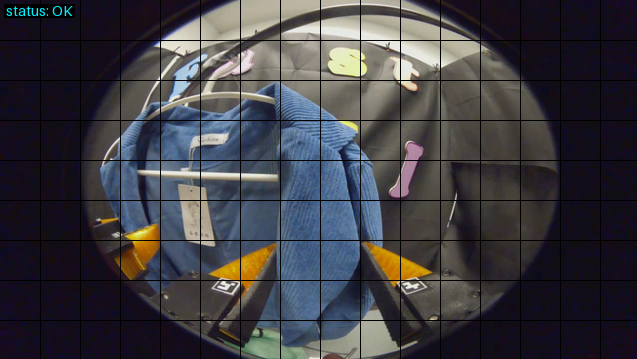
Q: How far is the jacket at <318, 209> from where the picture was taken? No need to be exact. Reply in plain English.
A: That's 4 in.
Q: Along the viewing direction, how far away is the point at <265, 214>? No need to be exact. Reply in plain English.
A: The point at <265, 214> sits about 6 in away.
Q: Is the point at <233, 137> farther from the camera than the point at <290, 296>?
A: yes
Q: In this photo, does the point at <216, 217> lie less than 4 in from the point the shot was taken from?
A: no
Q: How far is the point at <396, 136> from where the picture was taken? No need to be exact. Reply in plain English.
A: 24 in or so.
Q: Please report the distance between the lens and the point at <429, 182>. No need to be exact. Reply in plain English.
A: Maybe 25 in.
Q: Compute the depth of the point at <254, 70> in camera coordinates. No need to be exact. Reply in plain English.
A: It's roughly 19 in from the lens.
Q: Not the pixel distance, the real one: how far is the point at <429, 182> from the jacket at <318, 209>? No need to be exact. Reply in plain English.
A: Estimated: 30 in.
